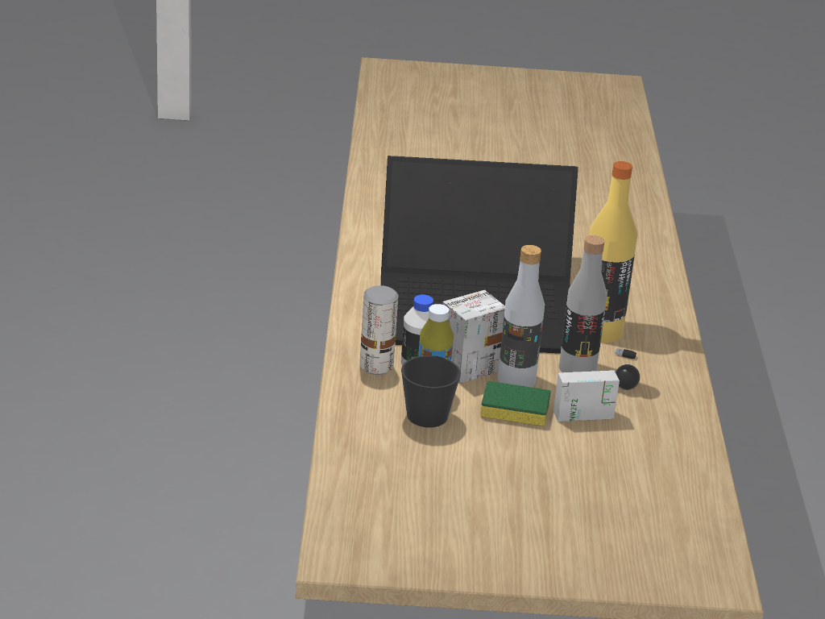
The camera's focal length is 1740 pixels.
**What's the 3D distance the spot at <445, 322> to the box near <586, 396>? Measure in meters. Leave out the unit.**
0.24

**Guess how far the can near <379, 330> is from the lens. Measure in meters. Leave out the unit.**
2.66

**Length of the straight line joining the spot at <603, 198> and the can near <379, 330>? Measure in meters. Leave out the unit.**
0.78

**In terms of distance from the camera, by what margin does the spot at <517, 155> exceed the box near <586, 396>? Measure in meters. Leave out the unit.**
0.80

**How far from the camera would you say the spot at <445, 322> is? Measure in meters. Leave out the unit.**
2.61

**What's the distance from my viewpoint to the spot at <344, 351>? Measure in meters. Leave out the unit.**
2.76

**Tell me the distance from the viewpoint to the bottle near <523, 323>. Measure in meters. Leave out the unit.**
2.63

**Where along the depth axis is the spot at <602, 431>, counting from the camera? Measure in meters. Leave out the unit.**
2.61

